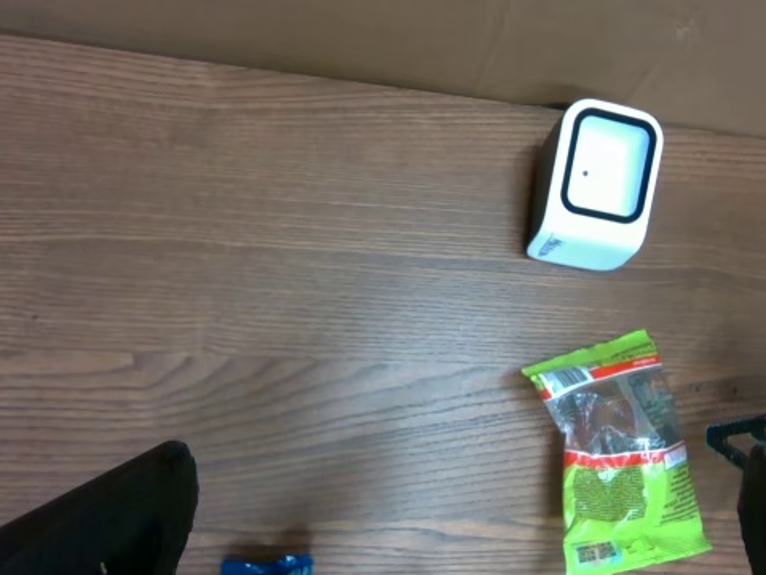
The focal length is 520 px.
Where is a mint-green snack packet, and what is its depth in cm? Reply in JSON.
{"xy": [631, 513], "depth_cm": 38.5}
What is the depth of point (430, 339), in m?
0.430
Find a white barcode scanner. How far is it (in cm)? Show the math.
Location: (599, 157)
Edge pixels: (579, 268), (609, 103)
Size in pixels = √((609 - 579)² + (268 - 103)²) = 168 px
True size ≈ 13.9 cm
Depth = focal length × true size / size in pixels = 520 × 13.9 / 168 = 43.0 cm
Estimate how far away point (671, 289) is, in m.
0.489
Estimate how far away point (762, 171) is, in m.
0.547
